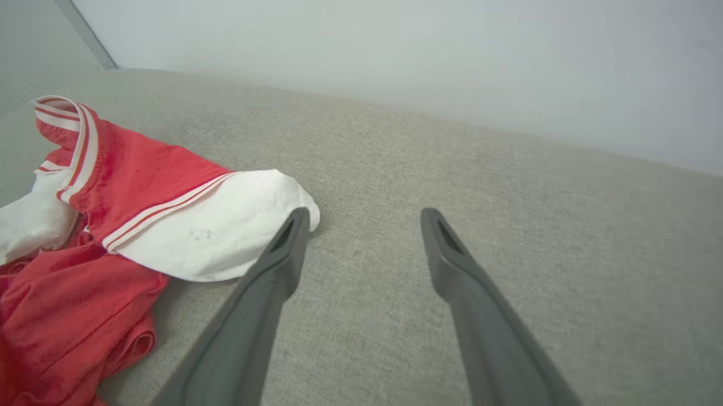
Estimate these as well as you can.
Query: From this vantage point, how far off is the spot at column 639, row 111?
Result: In this image, the depth of the spot at column 639, row 111 is roughly 37 cm.
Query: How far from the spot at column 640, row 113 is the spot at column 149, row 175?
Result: Between the spot at column 149, row 175 and the spot at column 640, row 113, the distance is 60 cm.
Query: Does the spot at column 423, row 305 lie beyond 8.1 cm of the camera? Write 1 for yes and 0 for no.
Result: 1
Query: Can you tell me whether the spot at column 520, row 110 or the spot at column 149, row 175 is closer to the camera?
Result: Of the two, the spot at column 520, row 110 and the spot at column 149, row 175, the one nearest the camera is the spot at column 149, row 175.
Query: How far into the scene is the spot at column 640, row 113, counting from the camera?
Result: Relative to the camera, the spot at column 640, row 113 sits at a depth of 37 cm.
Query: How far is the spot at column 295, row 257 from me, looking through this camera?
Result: The spot at column 295, row 257 is at a depth of 8 cm.
